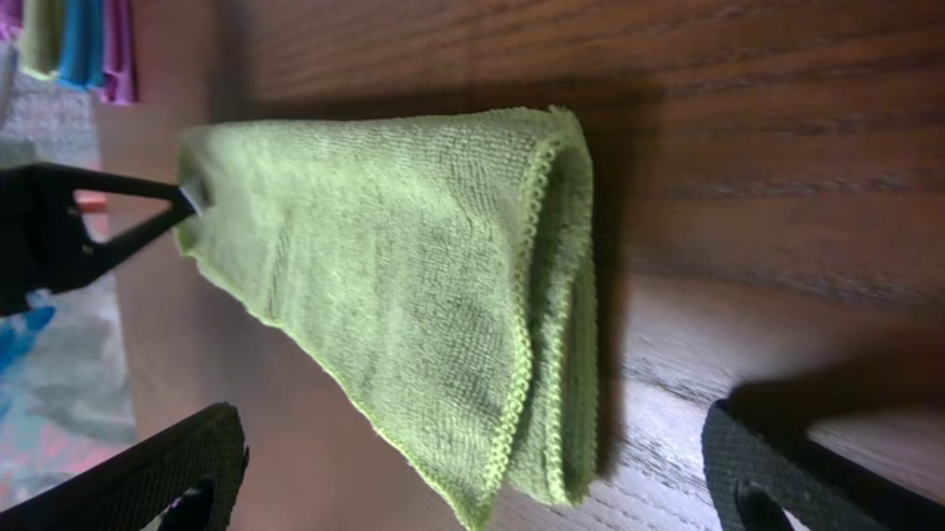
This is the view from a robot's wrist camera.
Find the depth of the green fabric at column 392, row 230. 151 millimeters.
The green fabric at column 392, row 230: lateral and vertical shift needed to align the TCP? Left: 24 millimeters and up: 18 millimeters.
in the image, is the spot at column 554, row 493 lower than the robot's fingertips Yes.
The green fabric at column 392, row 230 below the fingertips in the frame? No.
